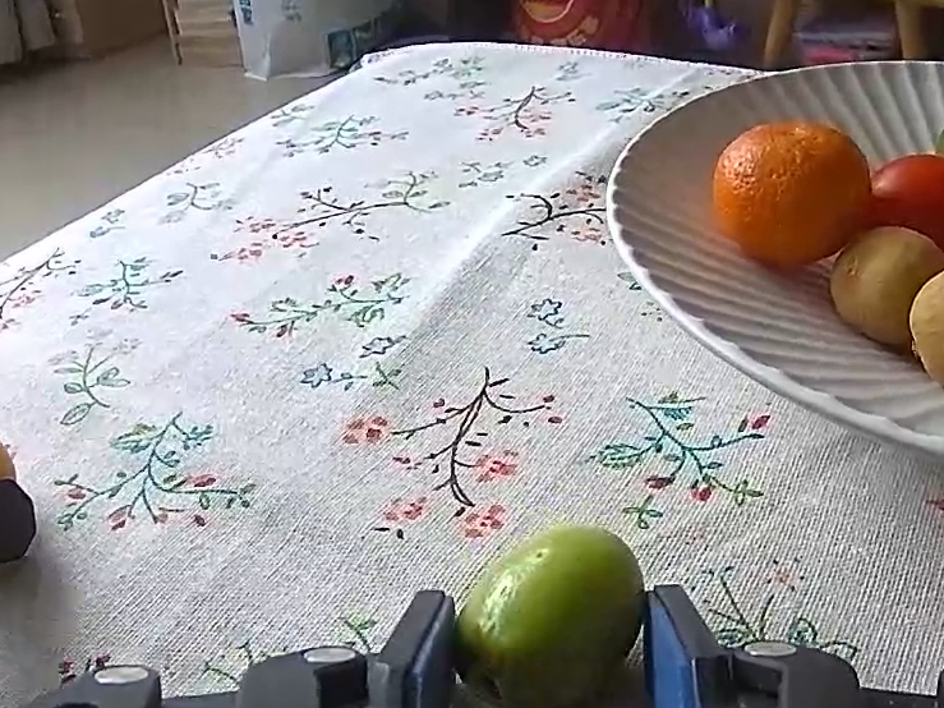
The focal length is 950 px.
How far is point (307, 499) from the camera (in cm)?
20.2
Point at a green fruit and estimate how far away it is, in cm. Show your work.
Location: (551, 616)
Edges: (483, 696), (620, 540)
Apparent size = √((620 − 483)² + (696 − 540)²) = 208 px
Real size ≈ 3.1 cm
Distance = focal length × real size ÷ apparent size = 950 × 3.1 ÷ 208 = 14.2 cm
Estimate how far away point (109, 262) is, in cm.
31.1
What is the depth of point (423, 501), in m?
0.200
